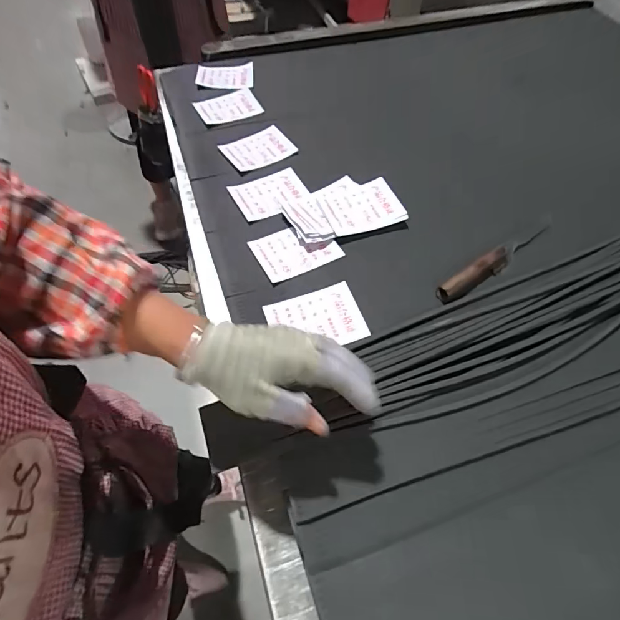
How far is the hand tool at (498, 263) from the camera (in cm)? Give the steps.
Edge pixels: (437, 298), (548, 227)
Real span across the line of sight ≈ 16.4 cm
Span in the image = √((548 − 437)² + (298 − 227)²) = 132 px
Focal length ≈ 400 px
Depth = focal length × real span ÷ span in the image = 400 × 16.4 ÷ 132 = 49.7 cm
